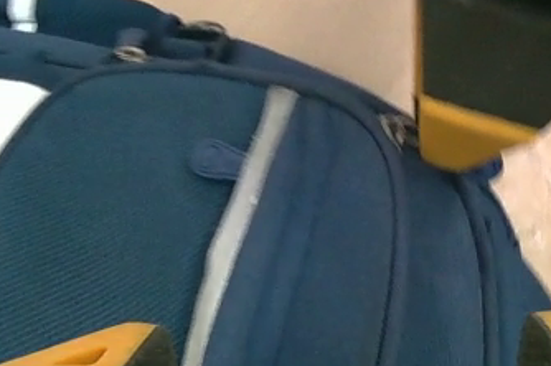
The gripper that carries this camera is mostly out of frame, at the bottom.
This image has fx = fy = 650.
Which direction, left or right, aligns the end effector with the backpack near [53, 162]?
Left.

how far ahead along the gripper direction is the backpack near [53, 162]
5.7 inches.

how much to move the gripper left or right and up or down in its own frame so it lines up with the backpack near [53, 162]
Left 4.4 inches and down 2.1 inches.

